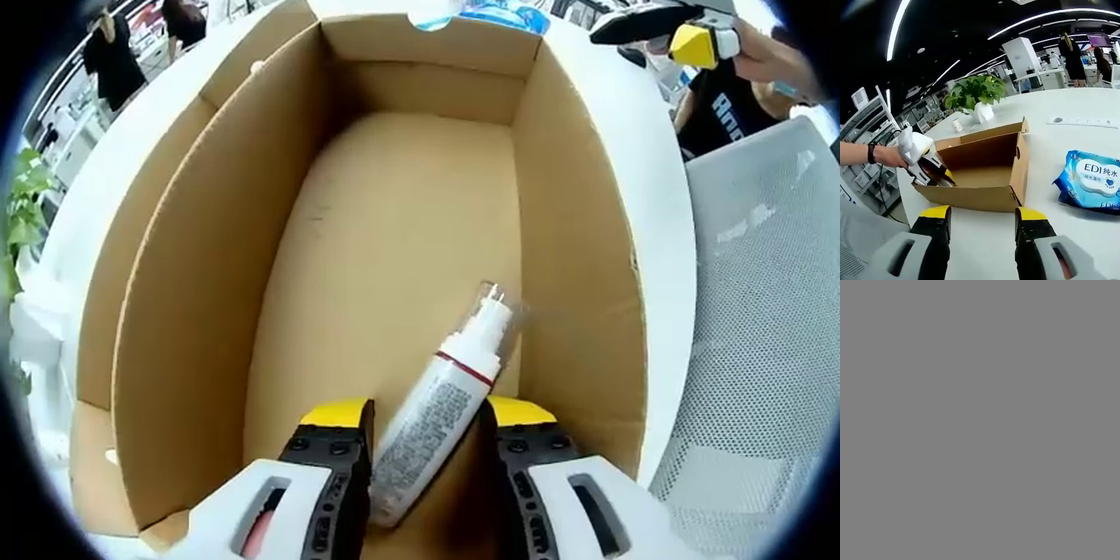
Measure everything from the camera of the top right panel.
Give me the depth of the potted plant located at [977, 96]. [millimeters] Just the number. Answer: 652
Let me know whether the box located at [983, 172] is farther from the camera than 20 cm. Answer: Yes
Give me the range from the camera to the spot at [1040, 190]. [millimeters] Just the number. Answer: 214
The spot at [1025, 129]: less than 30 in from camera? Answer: Yes
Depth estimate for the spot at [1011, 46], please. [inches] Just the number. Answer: 170.2
